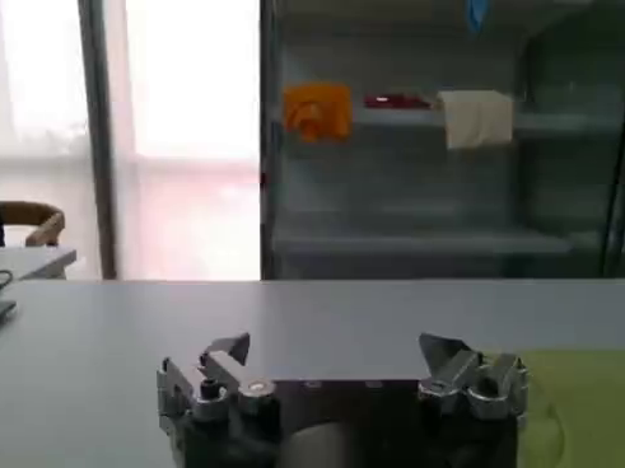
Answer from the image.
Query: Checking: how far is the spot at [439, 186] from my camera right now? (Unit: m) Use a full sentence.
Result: The depth of the spot at [439, 186] is 1.57m.
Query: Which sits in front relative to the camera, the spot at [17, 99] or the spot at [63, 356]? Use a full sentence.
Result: Of the two, the spot at [17, 99] and the spot at [63, 356], the one nearest the camera is the spot at [63, 356].
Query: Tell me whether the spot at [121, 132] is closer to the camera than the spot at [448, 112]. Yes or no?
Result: No
